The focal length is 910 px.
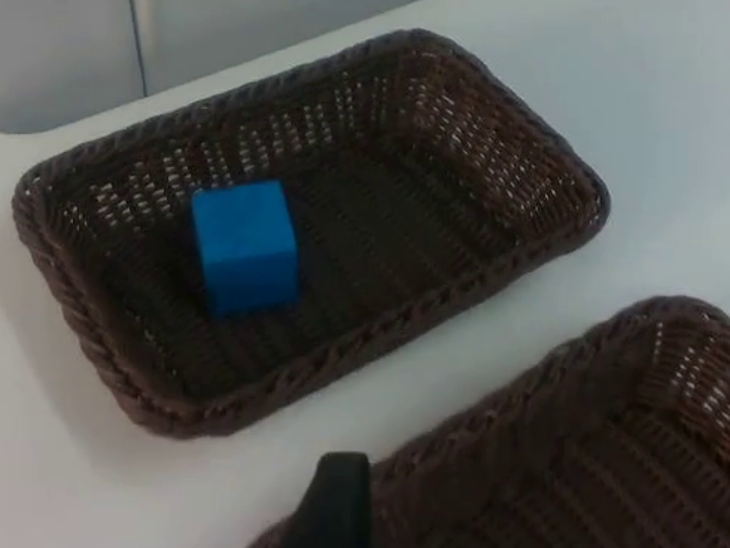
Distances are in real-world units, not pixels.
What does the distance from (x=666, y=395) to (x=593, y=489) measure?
6.7cm

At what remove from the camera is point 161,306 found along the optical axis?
1.666 ft

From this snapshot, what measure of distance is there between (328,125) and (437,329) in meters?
0.150

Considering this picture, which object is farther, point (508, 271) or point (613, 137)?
point (613, 137)

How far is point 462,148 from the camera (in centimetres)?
58.4

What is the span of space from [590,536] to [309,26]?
0.443 m

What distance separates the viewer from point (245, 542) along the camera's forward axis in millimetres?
446

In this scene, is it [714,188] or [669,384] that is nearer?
[669,384]

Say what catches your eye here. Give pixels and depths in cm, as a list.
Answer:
- blue cube [243, 244]: 47.1 cm

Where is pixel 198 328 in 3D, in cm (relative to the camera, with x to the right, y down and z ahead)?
(-9.1, 3.0, 50.1)

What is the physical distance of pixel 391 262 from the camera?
54.1 centimetres

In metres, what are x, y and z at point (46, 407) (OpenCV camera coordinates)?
(-0.167, 0.070, 0.483)

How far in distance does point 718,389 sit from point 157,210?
1.065 ft

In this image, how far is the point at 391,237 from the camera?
0.553m

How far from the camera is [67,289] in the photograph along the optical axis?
1.463ft

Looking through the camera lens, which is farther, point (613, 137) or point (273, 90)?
point (613, 137)

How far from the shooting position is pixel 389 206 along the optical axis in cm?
56.9

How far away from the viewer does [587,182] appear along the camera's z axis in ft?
1.709
